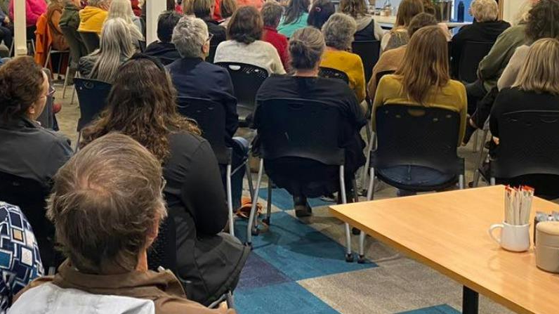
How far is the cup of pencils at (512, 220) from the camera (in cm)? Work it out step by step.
Endpoints: (512, 187), (509, 251)
True size ≈ 19.0 cm
Apparent size = √((512 - 509)² + (251 - 187)²) = 64 px
Focal length ≈ 800 px
Depth = focal length · true size / apparent size = 800 · 19.0 / 64 = 237.5 cm
